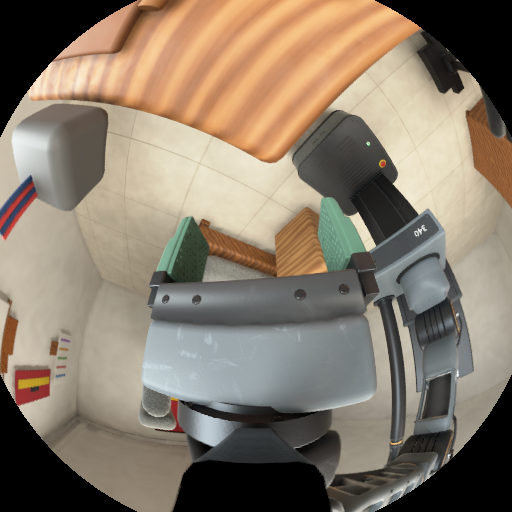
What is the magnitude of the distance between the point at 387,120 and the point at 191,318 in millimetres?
1311

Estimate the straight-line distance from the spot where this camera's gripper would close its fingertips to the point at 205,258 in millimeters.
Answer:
53

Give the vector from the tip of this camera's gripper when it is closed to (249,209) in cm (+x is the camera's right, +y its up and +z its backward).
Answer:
(-5.1, 32.8, -112.8)

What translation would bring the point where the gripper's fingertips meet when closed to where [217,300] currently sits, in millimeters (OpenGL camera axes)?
(-17, -43, 62)

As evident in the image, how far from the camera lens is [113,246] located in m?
1.622

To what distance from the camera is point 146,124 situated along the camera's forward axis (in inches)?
26.14

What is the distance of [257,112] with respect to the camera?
0.175m

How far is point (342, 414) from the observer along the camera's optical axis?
107.06 inches

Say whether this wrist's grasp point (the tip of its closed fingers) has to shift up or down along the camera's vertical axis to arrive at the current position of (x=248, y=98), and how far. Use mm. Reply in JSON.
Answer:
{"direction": "up", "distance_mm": 185}

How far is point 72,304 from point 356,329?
3.087m

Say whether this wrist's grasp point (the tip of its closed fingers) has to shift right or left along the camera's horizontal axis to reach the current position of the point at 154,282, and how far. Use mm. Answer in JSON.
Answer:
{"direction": "left", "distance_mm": 61}

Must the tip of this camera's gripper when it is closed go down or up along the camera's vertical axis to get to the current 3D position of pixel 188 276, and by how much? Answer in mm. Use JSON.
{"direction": "down", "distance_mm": 38}

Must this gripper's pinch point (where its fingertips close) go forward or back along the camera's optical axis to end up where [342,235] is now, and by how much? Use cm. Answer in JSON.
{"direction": "back", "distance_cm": 4.5}

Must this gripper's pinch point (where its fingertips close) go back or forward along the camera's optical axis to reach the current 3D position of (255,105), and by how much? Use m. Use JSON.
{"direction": "forward", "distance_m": 0.037}

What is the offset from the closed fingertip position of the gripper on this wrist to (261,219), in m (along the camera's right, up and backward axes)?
(0.042, 0.267, -1.208)

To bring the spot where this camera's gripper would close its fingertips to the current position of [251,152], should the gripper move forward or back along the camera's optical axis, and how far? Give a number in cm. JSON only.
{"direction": "forward", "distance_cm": 10.4}

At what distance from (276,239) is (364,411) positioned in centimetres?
483.2

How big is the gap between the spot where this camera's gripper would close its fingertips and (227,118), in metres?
0.181

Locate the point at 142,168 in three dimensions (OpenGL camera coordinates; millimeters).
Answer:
(-812, 626, -912)

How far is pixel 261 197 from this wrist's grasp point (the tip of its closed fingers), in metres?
1.110
